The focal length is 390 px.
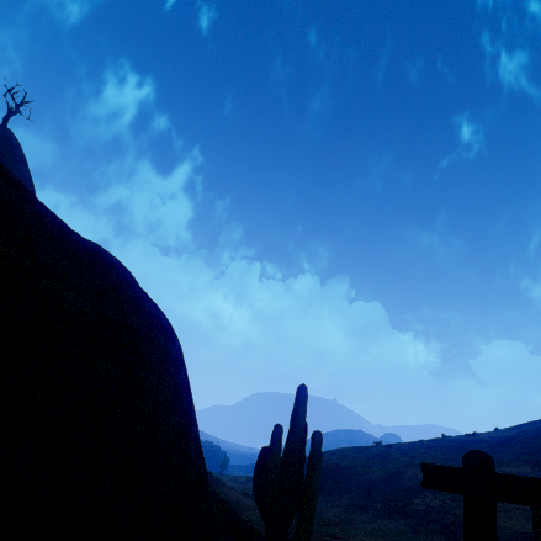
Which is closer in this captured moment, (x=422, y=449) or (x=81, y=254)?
(x=81, y=254)

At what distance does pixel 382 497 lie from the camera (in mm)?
25691

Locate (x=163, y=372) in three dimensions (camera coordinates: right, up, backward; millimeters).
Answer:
(-1961, -1885, -7199)

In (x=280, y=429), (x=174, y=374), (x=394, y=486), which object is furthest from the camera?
(x=394, y=486)

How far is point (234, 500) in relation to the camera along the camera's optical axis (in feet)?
66.1

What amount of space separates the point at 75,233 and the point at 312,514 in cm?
838

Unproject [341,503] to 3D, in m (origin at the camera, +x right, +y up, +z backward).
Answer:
(4.93, -16.19, -26.54)

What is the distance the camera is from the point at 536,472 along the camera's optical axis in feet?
78.9

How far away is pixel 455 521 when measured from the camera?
1896cm

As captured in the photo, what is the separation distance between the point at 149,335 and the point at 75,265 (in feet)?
7.41

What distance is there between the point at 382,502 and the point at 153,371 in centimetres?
2434

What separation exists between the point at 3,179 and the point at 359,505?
27121mm

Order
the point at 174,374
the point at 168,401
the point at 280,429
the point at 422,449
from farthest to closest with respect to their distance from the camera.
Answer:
the point at 422,449 → the point at 280,429 → the point at 174,374 → the point at 168,401

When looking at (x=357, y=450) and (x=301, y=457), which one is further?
(x=357, y=450)

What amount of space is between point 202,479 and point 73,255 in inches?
203

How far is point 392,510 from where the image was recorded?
2316 centimetres

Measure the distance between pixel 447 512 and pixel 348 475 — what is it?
36.2 ft

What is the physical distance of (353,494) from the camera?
90.6ft

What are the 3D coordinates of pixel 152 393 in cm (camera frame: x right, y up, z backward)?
(-197, -207, -656)

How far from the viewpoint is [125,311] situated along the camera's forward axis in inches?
308

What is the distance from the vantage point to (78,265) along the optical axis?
818 centimetres

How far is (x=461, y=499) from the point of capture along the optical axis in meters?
21.7
